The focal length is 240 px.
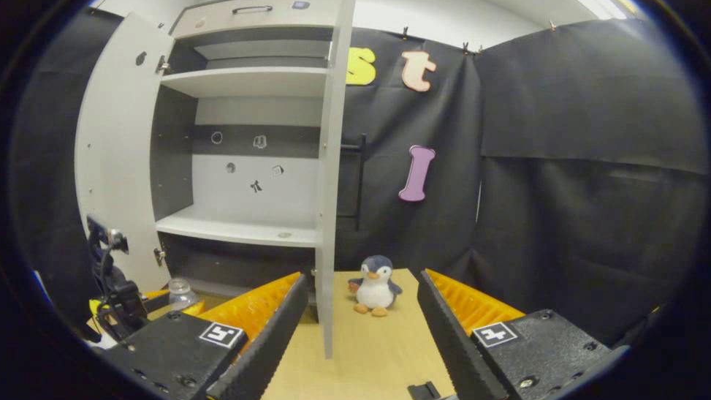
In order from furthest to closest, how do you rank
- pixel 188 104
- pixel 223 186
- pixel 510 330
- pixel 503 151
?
pixel 503 151
pixel 223 186
pixel 188 104
pixel 510 330

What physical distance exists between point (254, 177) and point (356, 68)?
2.529 feet

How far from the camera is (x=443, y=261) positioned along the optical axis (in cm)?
124.0

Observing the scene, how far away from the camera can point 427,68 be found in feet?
3.31

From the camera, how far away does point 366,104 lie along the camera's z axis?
1034 millimetres

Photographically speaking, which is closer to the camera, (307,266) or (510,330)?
(510,330)

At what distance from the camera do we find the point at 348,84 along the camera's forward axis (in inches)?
39.35

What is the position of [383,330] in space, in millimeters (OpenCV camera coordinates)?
(96, 512, 687)

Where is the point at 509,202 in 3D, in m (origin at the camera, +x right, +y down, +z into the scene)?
(0.760, 0.027, 0.976)

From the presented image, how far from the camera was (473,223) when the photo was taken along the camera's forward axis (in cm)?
119.4

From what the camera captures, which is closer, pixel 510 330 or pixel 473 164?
pixel 510 330

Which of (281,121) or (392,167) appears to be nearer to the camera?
(281,121)

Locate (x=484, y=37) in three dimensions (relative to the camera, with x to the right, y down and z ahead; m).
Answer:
(0.840, -1.167, 0.975)

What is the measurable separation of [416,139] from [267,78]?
804mm

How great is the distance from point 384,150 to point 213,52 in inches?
34.83

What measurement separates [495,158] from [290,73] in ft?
3.47

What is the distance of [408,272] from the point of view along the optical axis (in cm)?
112.3

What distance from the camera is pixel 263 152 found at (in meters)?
0.73

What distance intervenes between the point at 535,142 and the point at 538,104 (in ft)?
0.68

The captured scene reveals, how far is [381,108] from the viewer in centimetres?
104.1

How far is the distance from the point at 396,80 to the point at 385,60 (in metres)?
0.14

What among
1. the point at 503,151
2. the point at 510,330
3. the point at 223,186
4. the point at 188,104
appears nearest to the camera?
the point at 510,330

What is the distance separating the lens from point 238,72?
1.344 ft
